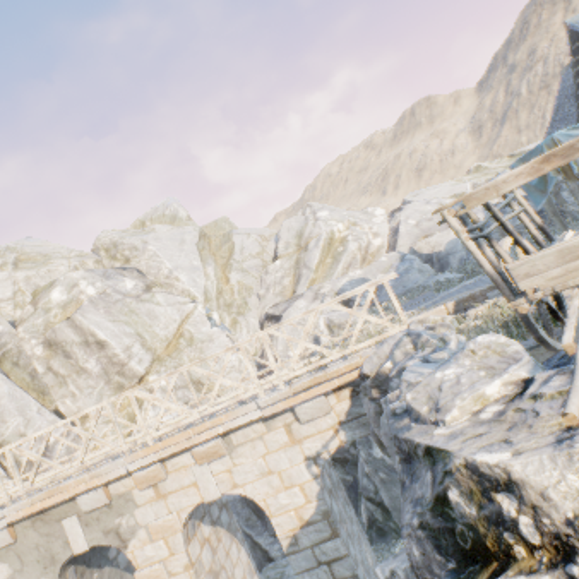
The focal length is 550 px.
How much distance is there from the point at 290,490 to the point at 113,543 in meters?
3.88

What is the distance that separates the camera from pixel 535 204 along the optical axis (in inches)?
807

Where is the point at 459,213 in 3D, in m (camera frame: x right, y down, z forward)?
(1.42, -0.67, 5.03)

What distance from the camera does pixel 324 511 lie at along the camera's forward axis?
10.9m

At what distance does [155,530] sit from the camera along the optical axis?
36.1 ft

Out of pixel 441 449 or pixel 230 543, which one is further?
pixel 230 543

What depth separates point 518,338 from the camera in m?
6.98

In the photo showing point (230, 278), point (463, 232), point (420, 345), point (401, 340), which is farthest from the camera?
point (230, 278)

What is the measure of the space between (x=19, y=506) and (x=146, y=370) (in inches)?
664

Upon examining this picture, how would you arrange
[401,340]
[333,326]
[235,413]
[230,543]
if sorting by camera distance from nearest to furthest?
1. [401,340]
2. [235,413]
3. [230,543]
4. [333,326]

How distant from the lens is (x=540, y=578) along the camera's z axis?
2.76m

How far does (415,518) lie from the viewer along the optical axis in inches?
158

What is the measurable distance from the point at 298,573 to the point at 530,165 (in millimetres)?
9136

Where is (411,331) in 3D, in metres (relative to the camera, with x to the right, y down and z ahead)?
(1.77, 0.61, 8.75)

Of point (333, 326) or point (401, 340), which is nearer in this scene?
point (401, 340)

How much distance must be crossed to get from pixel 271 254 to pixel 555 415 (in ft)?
109

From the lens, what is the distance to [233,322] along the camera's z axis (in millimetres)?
30897

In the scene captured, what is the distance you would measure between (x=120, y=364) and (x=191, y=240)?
34.6 ft

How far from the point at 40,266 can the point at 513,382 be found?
32.8 meters

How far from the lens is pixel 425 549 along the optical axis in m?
4.05

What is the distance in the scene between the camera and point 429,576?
417 centimetres

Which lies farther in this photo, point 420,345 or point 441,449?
point 420,345

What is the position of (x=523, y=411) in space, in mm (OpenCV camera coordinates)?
(1319, 703, 3492)
